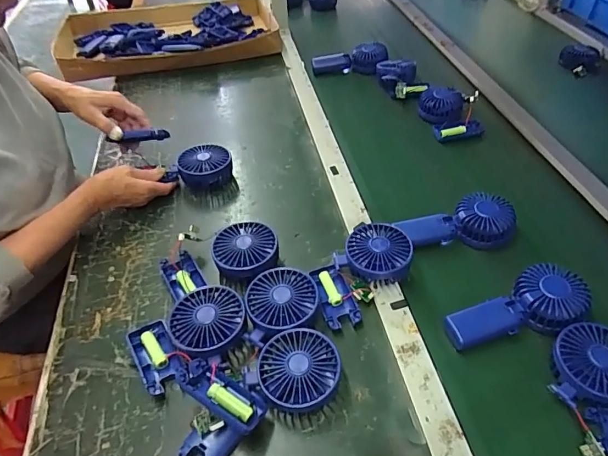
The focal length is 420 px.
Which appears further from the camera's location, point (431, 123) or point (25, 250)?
point (431, 123)

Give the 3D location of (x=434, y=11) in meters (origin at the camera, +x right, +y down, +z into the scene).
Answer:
(0.459, -0.760, 1.459)

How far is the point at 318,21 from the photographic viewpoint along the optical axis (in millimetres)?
1273

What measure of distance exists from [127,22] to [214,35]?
0.861 ft

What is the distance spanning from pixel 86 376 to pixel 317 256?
31.6 centimetres

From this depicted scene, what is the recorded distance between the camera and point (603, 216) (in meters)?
0.65

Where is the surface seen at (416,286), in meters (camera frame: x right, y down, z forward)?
(0.159, 0.082, 0.586)

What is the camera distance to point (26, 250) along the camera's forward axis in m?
0.60

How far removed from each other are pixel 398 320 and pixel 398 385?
0.09 metres

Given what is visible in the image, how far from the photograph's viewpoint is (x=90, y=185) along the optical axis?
2.041ft

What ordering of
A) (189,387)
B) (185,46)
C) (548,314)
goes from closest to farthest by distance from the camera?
(189,387), (548,314), (185,46)

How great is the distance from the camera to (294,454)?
0.43 metres

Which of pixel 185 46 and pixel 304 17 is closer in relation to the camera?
pixel 185 46

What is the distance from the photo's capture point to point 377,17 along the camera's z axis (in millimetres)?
1212

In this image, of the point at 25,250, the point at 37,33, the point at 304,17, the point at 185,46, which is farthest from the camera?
the point at 37,33

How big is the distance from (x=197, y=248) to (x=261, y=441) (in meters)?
0.28

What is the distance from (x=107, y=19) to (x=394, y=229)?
0.98 m

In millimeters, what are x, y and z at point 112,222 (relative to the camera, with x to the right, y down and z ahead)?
(-295, -8, 672)

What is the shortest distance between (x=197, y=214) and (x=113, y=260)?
137 mm

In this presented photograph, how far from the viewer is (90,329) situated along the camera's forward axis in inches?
21.39

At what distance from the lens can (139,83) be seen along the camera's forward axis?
3.159ft

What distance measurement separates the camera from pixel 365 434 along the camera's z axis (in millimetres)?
434

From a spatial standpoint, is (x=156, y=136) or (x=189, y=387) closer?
(x=189, y=387)
